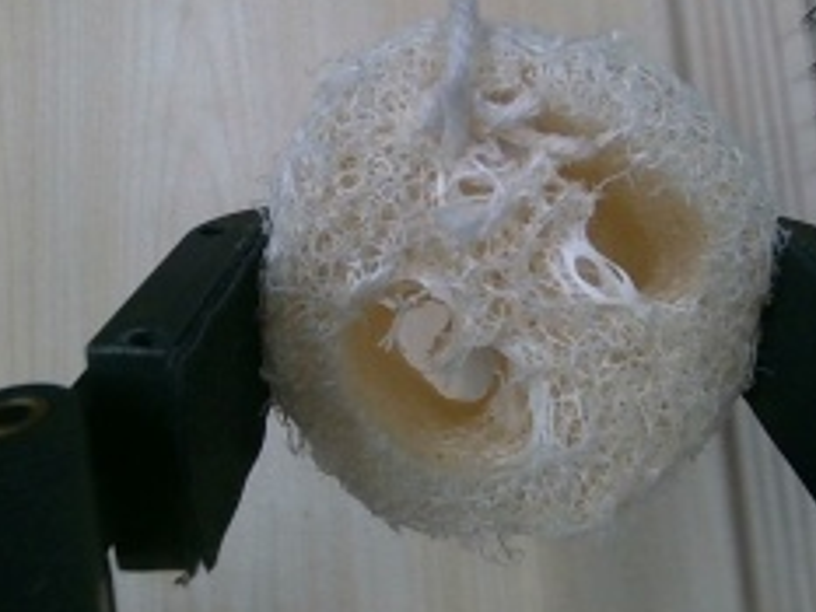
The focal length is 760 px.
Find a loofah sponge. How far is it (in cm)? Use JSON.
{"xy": [520, 257], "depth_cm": 8.1}
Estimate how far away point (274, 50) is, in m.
0.224
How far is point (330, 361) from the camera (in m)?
0.084
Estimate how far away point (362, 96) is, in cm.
8.5
